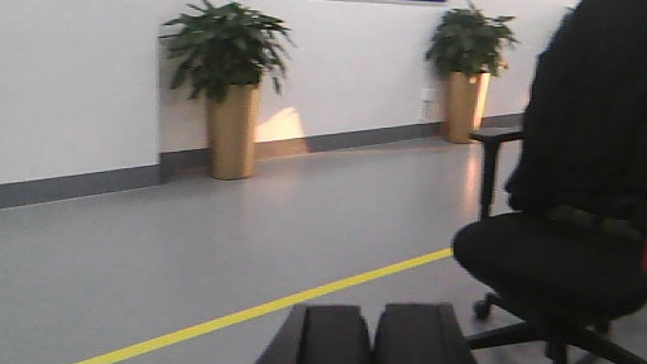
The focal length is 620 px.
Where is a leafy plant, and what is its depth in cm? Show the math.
Position in the image: (225, 46)
Opposite edges: (167, 44), (284, 60)
Apparent span = sqrt((284 - 167)^2 + (60 - 44)^2) = 118 px
Physical span: about 62.0 cm
Depth = focal length * physical span / apparent span = 620 * 62.0 / 118 = 325.8 cm
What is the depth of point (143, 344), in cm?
174.8
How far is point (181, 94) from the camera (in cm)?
338.8
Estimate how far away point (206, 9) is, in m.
3.31
